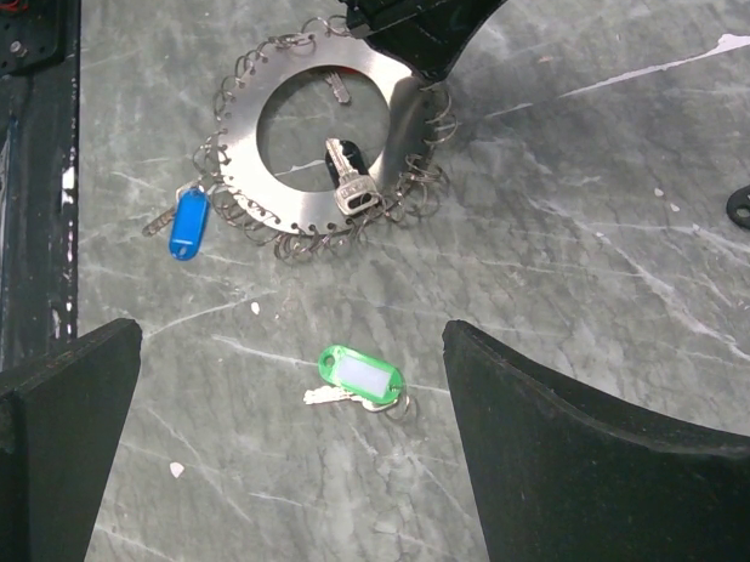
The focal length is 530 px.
- Suppose someone mistakenly exchanged the positions of the blue key @ <193, 206> and the green-tagged key @ <357, 373>. Would the green-tagged key @ <357, 373> end up on the right or left of the blue key @ <193, 206> from this camera's view?
= left
- To push the blue key @ <193, 206> off the farther of the photo's left and right edges, which side of it do I poke, right or left?
= left
- In OpenGL-style texture coordinates with v = 0 at the bottom of the image, which has the smaller v, the green-tagged key @ <357, 373> or the blue key @ <193, 206>?
= the green-tagged key
- Sorting the green-tagged key @ <357, 373> and the blue key @ <193, 206> by pixel row counted from the top, largest first, which ends up first in the list: the blue key @ <193, 206> or the green-tagged key @ <357, 373>?
= the green-tagged key
